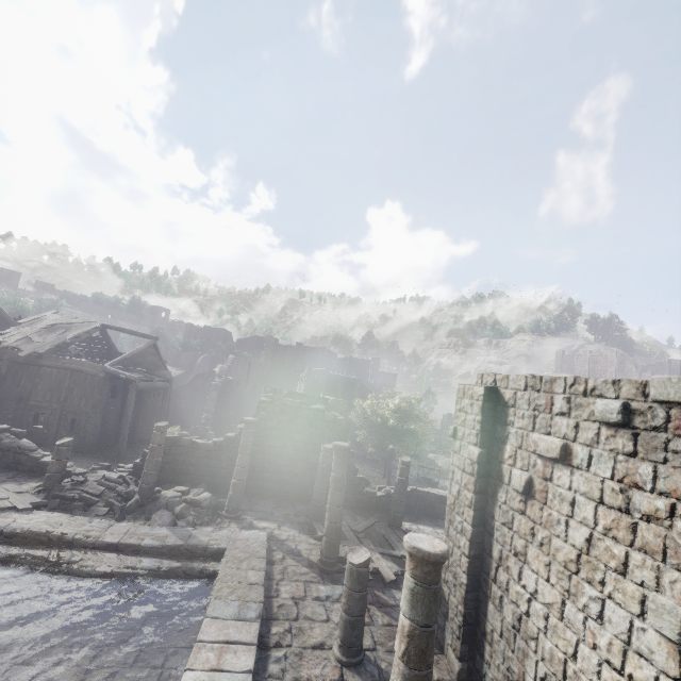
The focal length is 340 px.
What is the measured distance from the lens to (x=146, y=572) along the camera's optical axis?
32.7 ft

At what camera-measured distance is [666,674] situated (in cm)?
418

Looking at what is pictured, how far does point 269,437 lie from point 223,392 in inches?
669

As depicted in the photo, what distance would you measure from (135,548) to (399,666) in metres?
9.39

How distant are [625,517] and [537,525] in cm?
177

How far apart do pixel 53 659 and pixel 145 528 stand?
4.83 meters

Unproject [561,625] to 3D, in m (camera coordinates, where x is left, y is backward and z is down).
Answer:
(-3.64, -5.62, 4.70)

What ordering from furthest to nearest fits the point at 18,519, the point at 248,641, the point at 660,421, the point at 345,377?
the point at 345,377 > the point at 18,519 > the point at 248,641 > the point at 660,421

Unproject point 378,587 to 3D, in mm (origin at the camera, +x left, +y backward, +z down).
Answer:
(-1170, -10547, 7663)

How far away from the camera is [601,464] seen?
18.0ft

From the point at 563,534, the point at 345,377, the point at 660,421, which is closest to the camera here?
the point at 660,421

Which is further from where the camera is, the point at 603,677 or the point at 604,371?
the point at 604,371

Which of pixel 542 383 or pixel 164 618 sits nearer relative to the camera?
pixel 542 383

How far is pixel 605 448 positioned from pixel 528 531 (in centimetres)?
238

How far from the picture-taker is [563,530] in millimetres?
5906

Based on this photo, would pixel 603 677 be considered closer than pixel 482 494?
Yes

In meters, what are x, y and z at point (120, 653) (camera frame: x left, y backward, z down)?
(4.56, -7.07, 6.50)

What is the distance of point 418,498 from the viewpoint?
58.7 feet

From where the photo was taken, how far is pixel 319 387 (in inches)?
1742

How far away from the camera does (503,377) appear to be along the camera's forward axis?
26.7 ft

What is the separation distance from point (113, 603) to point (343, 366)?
199 ft

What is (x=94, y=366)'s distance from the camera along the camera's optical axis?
23.1 m

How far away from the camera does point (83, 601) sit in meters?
8.41
